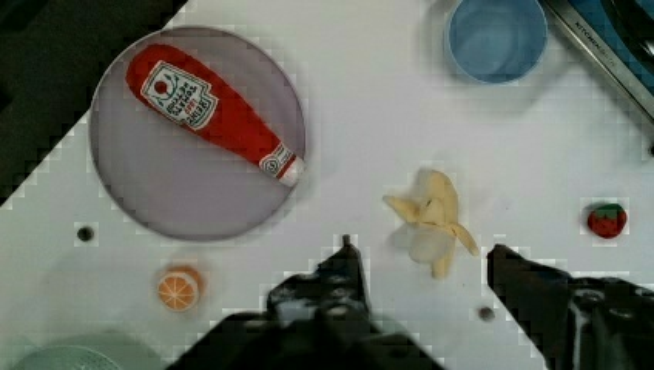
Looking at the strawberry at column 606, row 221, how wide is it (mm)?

45

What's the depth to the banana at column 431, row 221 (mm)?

571

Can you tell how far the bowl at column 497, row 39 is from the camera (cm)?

57

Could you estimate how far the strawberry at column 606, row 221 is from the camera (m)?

0.58

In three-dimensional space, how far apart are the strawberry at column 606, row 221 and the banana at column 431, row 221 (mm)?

215

